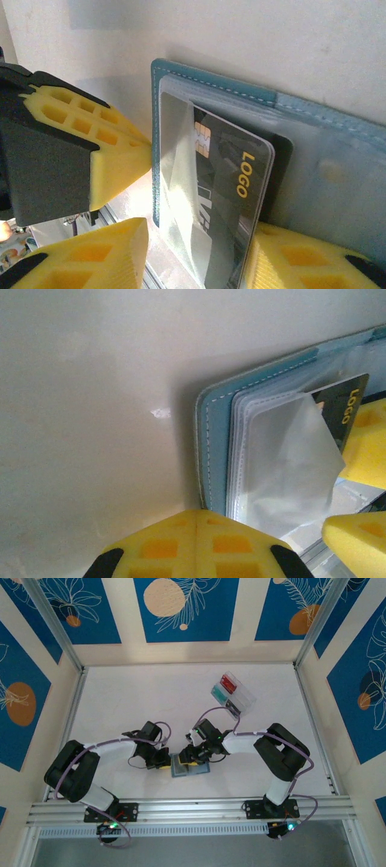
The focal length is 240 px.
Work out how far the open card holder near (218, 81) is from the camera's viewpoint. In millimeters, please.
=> 86mm
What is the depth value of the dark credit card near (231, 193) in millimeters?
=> 84mm
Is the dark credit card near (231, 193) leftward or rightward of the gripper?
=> right
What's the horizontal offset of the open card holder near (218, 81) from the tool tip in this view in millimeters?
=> right by 8mm
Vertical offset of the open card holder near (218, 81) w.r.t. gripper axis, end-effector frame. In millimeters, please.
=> up by 54mm
